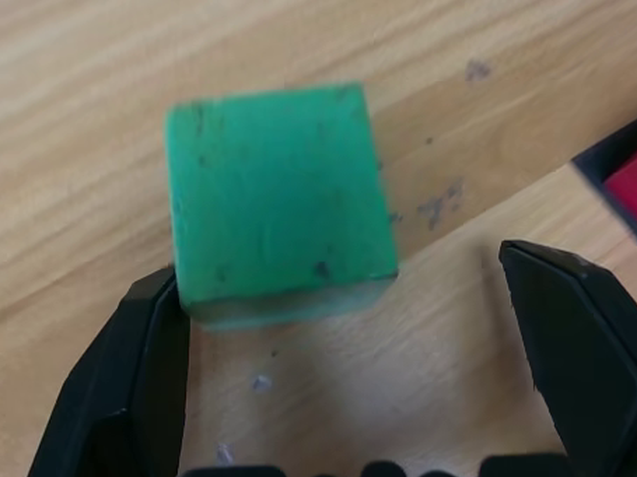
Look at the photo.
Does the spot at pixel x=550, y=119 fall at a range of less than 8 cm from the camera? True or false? False
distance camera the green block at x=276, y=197 About 11.2 cm.
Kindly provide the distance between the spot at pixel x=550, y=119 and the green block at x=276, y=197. It's about 9.2 cm.
